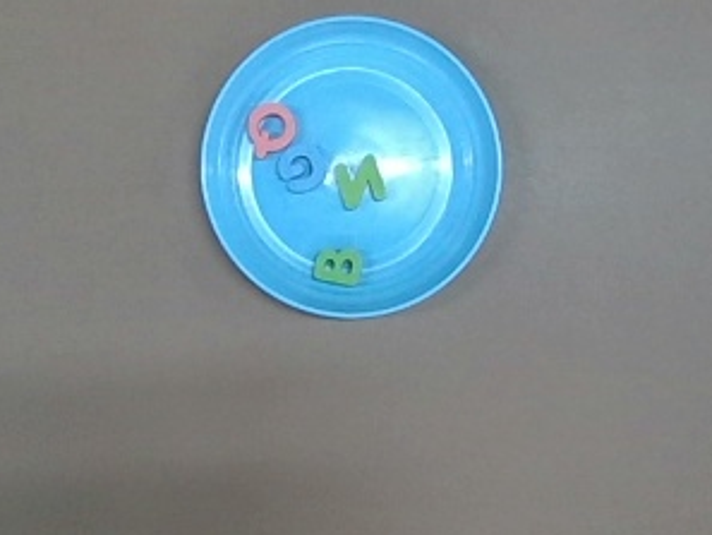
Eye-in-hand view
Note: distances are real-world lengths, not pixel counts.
Query: Could you work out the distance between the spot at (650, 75) and the spot at (109, 308)?
Result: 40.3 cm
Query: please estimate depth for the spot at (540, 469)
Result: 63.8 cm
Query: Estimate the camera's range to the spot at (109, 308).
Result: 63.7 cm
Query: What's the camera's distance to the spot at (468, 58)?
Result: 63.5 cm
Query: does the spot at (257, 113) exceed 100 cm in distance from the camera
Result: no
Query: Camera distance of the spot at (497, 447)?
Result: 63.7 cm
Query: Does the spot at (650, 75) fall at a range of less than 100 cm from the camera?
Result: yes
Query: Depth of the spot at (634, 437) from the viewer?
Result: 63.8 cm
